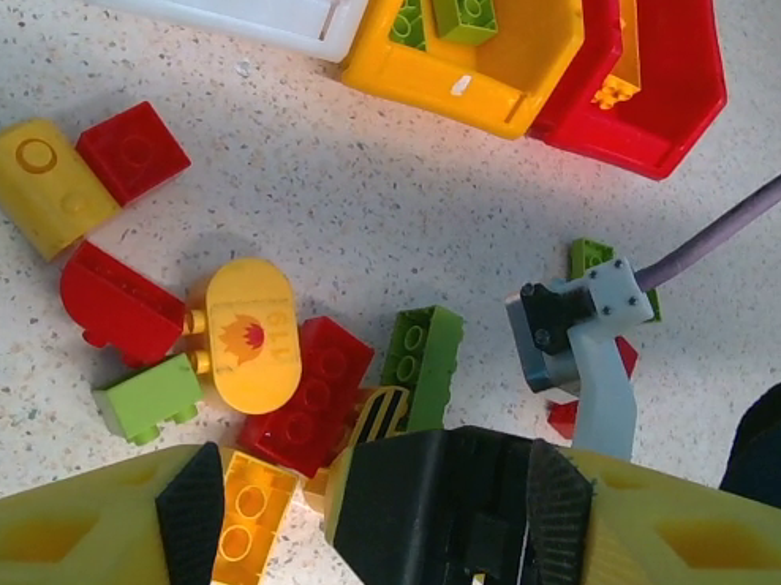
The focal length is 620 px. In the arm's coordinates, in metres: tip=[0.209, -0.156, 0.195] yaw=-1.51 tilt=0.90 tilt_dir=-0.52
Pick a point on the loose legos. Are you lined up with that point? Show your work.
Loose legos: at (253, 332)
Spot straight below the gripper: (133, 434)
Error right in the picture ≈ 0.043 m
Error up in the picture ≈ 0.039 m
Picture right, in the arm's axes = (cos(yaw), sin(yaw)) = (cos(-1.51), sin(-1.51)) = (0.061, -0.998)
Picture up, in the arm's axes = (-sin(yaw), cos(yaw)) = (0.998, 0.061)
Move = error right × picture right + error up × picture up = 0.043 × (0.061, -0.998) + 0.039 × (0.998, 0.061) = (0.042, -0.041) m
Target = tip + move = (0.209, -0.156) + (0.042, -0.041) = (0.251, -0.197) m
Distance to move = √(0.042² + (-0.041)²) = 0.059 m
Lined up (within 0.02 m)? 0.059 ≥ 0.02, so no
